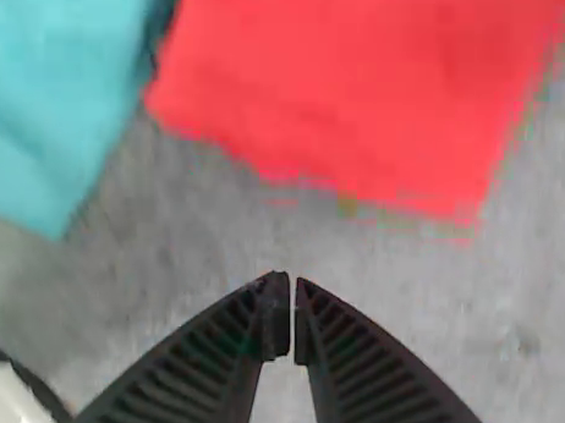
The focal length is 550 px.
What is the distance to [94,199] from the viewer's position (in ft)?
0.809

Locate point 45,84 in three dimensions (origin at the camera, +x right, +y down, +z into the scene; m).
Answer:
(-0.090, -0.049, 0.219)

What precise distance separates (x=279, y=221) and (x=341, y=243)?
0.032 metres

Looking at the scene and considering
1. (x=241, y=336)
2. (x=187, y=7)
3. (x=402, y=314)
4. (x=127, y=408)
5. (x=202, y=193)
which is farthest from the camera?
(x=402, y=314)

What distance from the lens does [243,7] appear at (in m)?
0.201

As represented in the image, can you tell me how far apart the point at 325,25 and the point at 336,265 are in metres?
0.115

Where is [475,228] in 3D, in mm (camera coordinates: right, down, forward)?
(95, 8, 266)

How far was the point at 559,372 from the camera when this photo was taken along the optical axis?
29.8 centimetres

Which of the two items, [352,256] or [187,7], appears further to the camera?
[352,256]

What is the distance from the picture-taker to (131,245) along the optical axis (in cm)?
25.5

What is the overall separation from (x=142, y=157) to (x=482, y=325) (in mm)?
190

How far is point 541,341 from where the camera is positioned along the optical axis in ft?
0.954

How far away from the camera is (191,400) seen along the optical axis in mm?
92

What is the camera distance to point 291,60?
0.679 ft

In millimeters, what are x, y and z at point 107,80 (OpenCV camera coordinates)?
(-68, -51, 221)

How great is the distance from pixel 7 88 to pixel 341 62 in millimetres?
127

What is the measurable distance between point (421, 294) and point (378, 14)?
0.141m

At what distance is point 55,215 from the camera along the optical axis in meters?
0.240

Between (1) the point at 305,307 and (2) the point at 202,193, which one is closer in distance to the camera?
(1) the point at 305,307

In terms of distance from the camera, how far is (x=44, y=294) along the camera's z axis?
0.847ft

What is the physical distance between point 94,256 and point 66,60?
0.282 feet

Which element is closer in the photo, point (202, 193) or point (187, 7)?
point (187, 7)

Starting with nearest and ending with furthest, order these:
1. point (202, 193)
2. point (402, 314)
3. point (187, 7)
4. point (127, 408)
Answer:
point (127, 408) → point (187, 7) → point (202, 193) → point (402, 314)
